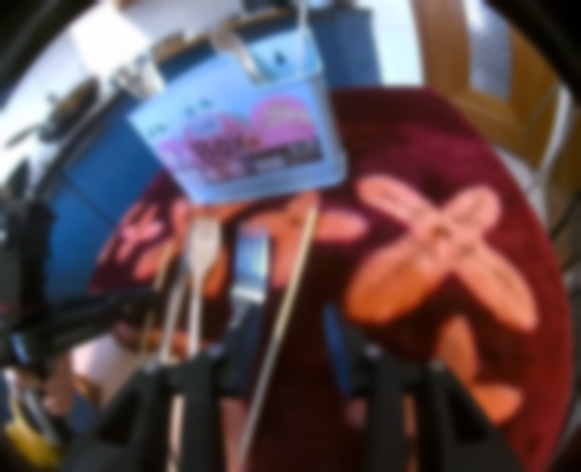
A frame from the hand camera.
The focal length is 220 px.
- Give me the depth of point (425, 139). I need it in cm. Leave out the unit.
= 20.1
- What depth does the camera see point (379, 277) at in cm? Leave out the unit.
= 13.2
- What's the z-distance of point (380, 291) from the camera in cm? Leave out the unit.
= 12.7
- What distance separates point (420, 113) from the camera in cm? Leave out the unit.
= 23.2
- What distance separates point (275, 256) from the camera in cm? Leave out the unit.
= 16.7
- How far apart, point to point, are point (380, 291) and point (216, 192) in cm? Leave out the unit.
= 19.2
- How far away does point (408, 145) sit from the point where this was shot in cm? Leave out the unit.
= 20.2
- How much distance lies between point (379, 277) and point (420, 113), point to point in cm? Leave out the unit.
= 26.8
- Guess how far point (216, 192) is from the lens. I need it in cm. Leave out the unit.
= 23.0
